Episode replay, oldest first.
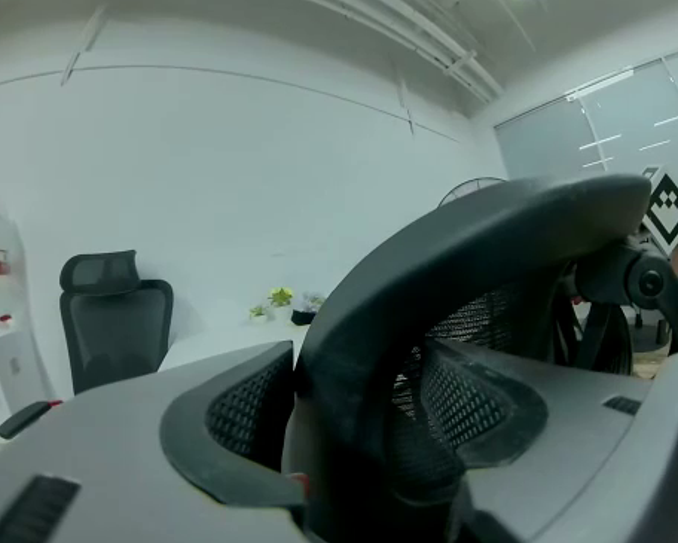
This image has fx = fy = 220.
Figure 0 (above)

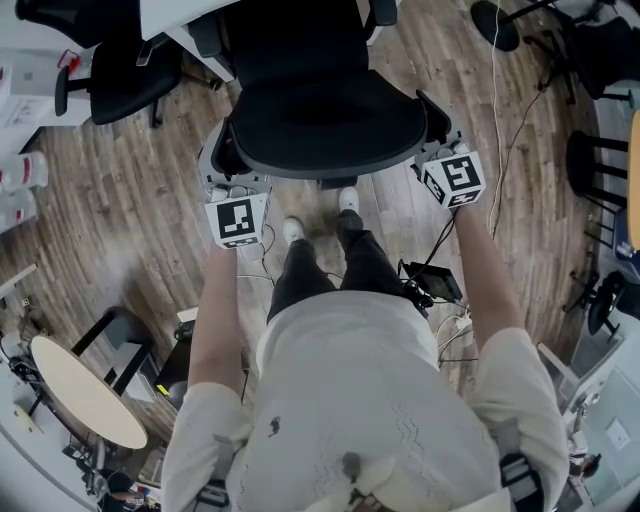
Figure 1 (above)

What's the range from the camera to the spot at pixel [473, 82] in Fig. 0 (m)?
1.92
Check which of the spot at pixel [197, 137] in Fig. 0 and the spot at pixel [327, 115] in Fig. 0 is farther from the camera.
spot at pixel [327, 115] in Fig. 0
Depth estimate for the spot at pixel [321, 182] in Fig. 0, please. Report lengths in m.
1.38
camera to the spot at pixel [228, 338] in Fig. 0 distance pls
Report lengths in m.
0.93
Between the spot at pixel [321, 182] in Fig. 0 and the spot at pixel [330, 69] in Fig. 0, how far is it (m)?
1.13
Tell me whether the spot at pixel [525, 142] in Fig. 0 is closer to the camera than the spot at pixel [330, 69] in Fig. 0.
No.
